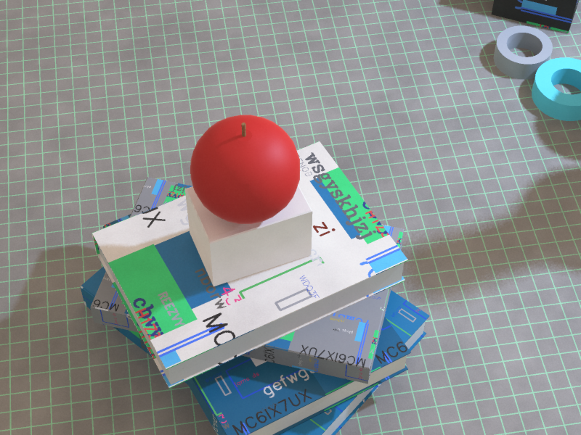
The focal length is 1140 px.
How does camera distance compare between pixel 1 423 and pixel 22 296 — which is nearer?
pixel 1 423

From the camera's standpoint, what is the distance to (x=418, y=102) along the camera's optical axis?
1003mm

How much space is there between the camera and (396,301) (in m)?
0.843

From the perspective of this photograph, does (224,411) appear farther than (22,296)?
No

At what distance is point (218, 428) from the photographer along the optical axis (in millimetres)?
762

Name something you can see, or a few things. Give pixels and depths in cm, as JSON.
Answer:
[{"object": "book", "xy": [254, 303], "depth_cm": 75.8}]

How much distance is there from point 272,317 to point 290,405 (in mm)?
62

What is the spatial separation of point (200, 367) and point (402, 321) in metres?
0.165

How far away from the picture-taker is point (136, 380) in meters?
0.829

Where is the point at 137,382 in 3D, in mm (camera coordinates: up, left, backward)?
(-120, 111, -828)

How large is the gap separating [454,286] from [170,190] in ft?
0.758

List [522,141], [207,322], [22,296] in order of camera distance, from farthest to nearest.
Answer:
[522,141]
[22,296]
[207,322]

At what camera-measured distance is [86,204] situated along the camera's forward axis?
0.931 metres

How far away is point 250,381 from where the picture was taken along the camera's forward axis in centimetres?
77.4

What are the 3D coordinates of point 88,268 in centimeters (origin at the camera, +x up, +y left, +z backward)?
(-4.0, 15.8, -89.1)

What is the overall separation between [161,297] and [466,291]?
25.2 cm

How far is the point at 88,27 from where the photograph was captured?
1.060 meters

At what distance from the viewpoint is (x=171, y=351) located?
0.734 metres
